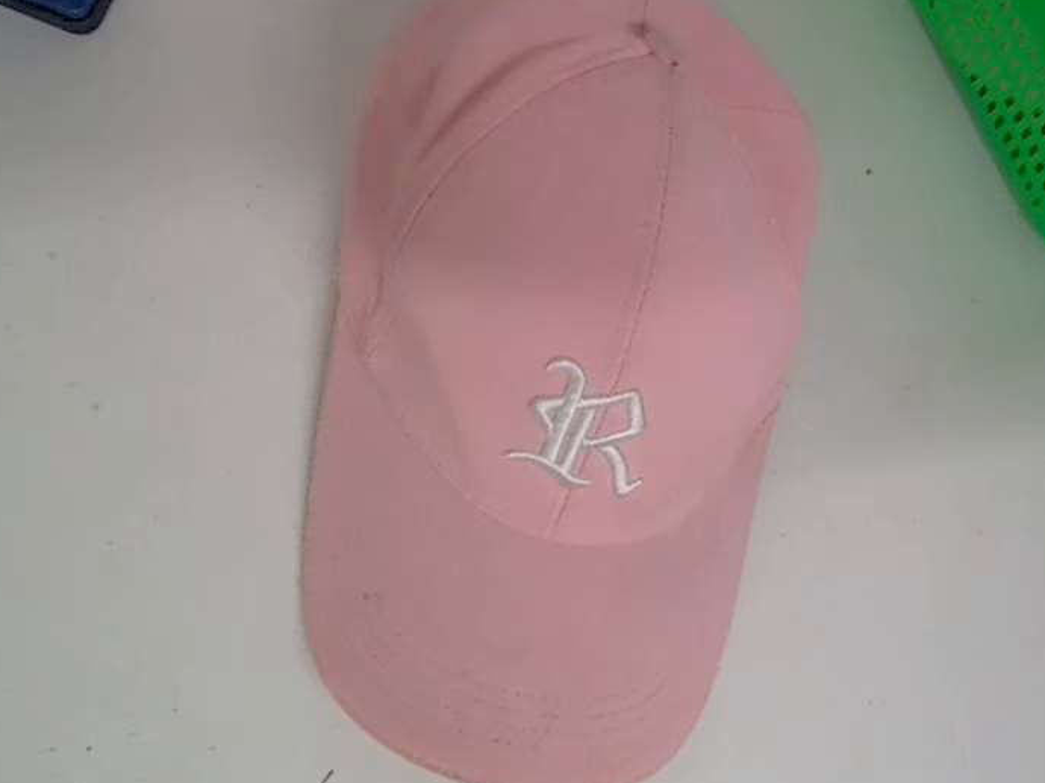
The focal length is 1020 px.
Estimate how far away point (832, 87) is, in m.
0.451
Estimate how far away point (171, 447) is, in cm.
36.2
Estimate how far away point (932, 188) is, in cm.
45.0
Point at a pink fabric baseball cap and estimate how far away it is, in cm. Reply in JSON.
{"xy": [577, 224], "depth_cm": 29.4}
